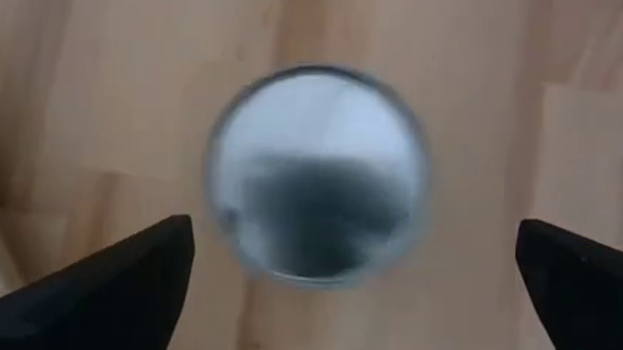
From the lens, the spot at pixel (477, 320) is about 9in away.
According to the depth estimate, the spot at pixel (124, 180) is 9in from the camera.
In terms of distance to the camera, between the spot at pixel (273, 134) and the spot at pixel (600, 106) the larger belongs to the spot at pixel (600, 106).
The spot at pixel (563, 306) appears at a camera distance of 4in.
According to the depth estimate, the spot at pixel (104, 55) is 9in from the camera.
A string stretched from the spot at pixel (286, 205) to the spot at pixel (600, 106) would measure 8in.
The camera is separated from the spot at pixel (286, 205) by 6in.
